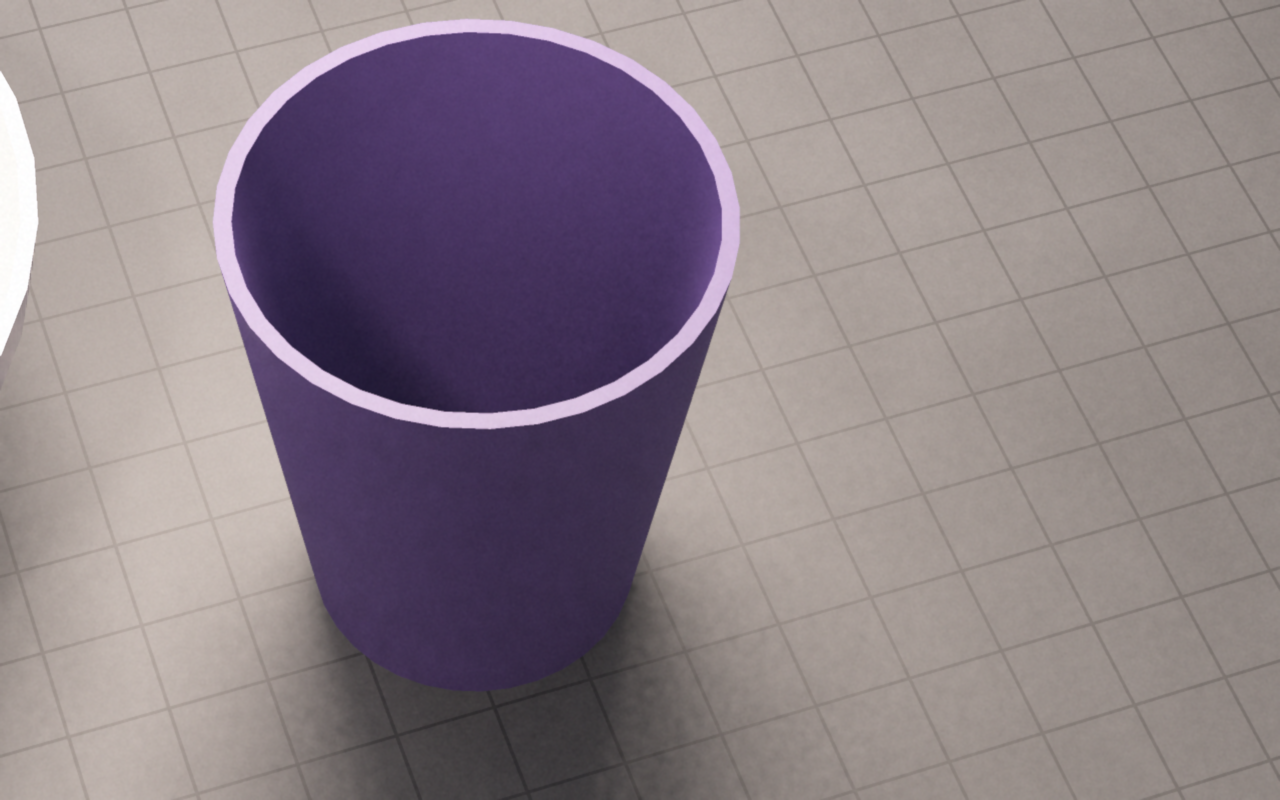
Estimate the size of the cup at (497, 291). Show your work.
Physical size ≈ 12.3 cm
Endpoints: (416, 25), (602, 636)
Size in pixels = sqrt((602 - 416)^2 + (636 - 25)^2) = 639 px
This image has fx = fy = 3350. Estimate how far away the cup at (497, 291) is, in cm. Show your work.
Depth = focal length * physical size / size in pixels = 3350 * 12.3 / 639 = 64.5 cm
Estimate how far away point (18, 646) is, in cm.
63.0
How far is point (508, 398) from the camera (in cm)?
65.4
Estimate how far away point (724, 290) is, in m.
0.556
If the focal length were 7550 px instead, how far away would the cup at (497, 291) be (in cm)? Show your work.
Depth = focal length * physical size / size in pixels = 7550 * 12.3 / 639 = 145.3 cm
